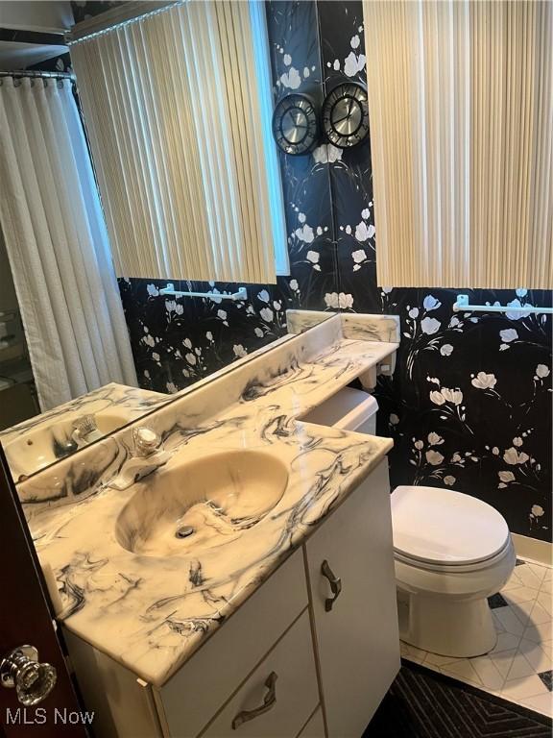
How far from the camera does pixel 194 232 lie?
1691 mm

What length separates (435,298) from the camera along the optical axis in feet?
6.72

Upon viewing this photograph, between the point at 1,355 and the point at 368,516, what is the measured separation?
33.8 inches

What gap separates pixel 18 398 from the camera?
3.84 ft

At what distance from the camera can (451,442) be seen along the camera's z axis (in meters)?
2.20

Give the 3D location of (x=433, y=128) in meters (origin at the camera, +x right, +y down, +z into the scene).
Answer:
(0.50, -0.77, 1.83)

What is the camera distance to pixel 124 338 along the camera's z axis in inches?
56.1

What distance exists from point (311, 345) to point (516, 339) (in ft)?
2.30

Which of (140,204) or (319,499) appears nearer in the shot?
(319,499)

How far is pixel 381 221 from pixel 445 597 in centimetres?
124

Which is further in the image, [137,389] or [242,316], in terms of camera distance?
[242,316]

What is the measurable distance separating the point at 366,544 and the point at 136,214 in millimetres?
993

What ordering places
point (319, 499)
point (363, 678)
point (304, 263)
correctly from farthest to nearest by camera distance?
point (304, 263)
point (363, 678)
point (319, 499)

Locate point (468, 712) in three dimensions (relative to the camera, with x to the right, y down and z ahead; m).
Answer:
(0.55, 0.98, 1.64)

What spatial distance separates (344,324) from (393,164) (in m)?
0.62

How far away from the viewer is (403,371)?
7.28 ft

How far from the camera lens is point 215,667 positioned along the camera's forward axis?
0.91 meters

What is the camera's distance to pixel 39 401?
1218 mm

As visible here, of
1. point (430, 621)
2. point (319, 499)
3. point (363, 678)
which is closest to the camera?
point (319, 499)

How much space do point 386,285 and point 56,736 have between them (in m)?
1.68

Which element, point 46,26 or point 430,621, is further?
point 430,621

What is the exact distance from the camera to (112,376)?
4.58 ft

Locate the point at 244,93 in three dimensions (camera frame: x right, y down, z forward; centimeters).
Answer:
(-10, -88, 184)
